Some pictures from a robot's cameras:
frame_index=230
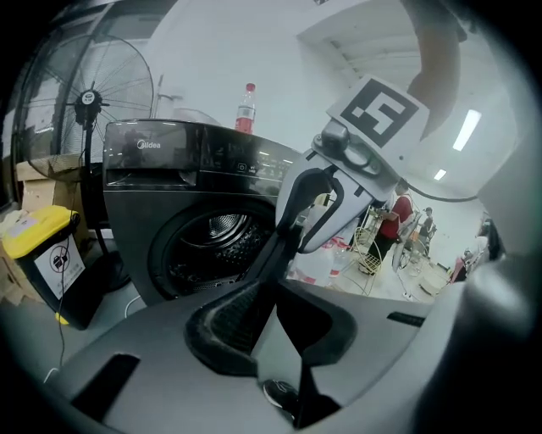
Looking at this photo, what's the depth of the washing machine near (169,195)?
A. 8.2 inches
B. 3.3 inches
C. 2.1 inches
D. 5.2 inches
A. 8.2 inches
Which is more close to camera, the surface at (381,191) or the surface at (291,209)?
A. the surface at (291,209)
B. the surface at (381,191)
B. the surface at (381,191)
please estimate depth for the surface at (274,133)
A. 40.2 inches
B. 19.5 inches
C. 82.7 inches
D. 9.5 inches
A. 40.2 inches
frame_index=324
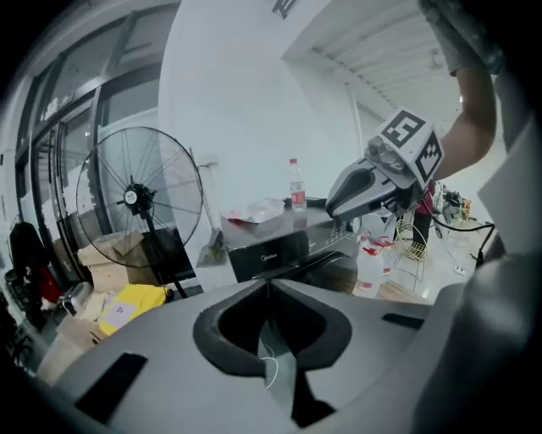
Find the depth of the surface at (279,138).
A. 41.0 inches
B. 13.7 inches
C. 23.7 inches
A. 41.0 inches
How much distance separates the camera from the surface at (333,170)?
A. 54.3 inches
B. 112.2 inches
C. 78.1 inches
A. 54.3 inches
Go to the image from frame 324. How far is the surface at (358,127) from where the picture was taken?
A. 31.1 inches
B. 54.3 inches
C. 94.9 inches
B. 54.3 inches
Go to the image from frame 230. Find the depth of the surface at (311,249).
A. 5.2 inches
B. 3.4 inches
A. 5.2 inches
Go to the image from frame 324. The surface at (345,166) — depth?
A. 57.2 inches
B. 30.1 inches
A. 57.2 inches
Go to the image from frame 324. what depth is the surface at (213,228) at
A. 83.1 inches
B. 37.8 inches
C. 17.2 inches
B. 37.8 inches
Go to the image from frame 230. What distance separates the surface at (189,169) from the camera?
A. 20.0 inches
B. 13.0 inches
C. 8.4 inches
C. 8.4 inches
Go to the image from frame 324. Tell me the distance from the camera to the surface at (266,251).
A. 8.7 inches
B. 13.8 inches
B. 13.8 inches
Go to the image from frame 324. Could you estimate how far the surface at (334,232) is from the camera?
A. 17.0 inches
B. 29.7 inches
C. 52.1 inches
A. 17.0 inches
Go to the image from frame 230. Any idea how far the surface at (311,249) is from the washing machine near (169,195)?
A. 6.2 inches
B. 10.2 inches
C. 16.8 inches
B. 10.2 inches
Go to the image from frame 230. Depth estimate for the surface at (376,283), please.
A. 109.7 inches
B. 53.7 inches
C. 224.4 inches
B. 53.7 inches
